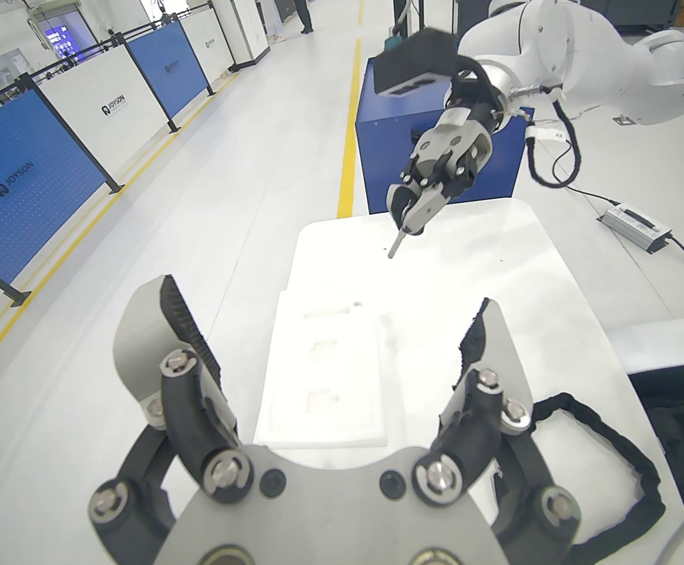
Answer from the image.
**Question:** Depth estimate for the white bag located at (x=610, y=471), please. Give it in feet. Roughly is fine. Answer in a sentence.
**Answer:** From where the picture was taken, the white bag located at (x=610, y=471) is about 1 foot away.

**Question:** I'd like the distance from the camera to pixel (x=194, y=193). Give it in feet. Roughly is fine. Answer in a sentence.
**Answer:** Pixel (x=194, y=193) is at a depth of 8 feet.

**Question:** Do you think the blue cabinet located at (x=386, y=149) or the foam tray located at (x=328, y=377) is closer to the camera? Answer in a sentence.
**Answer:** In the comparison between the blue cabinet located at (x=386, y=149) and the foam tray located at (x=328, y=377), the closer to the camera is the foam tray.

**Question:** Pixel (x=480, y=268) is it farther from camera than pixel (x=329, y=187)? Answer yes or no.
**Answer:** no

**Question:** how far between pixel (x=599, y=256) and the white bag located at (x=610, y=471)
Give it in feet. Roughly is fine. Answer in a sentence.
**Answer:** Between pixel (x=599, y=256) and the white bag located at (x=610, y=471), the distance is 4 feet.

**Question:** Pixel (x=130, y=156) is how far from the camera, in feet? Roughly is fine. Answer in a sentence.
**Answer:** The distance between the lens and pixel (x=130, y=156) is 10 feet.

